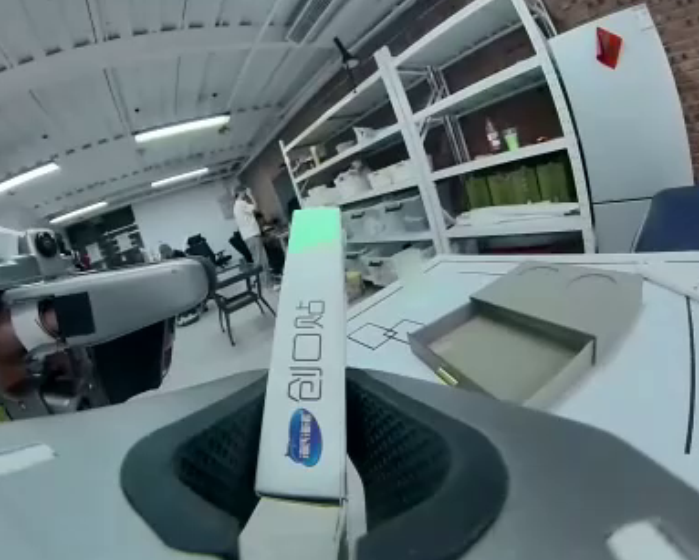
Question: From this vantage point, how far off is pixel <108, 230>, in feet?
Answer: 14.6 ft

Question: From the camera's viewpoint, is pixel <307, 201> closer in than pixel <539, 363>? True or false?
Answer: false

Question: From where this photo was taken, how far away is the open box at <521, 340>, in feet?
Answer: 1.4 ft

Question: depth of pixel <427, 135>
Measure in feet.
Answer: 7.7 ft

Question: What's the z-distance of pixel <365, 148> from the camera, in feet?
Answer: 7.6 ft

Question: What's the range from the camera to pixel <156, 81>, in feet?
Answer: 6.6 ft

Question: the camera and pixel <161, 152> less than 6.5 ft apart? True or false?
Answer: false

